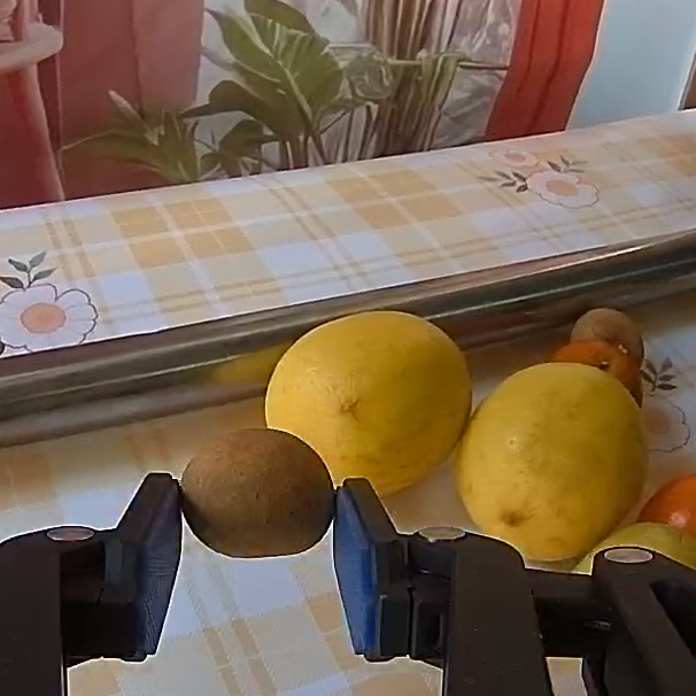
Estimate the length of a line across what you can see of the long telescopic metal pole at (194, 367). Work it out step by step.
Real span ≈ 2.7 cm
Opposite edges: (187, 325), (202, 407)
Span in the image = √((202 - 187)² + (407 - 325)²) = 83 px
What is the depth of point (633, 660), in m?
0.073
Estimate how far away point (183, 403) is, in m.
0.271
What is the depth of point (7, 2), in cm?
59.4
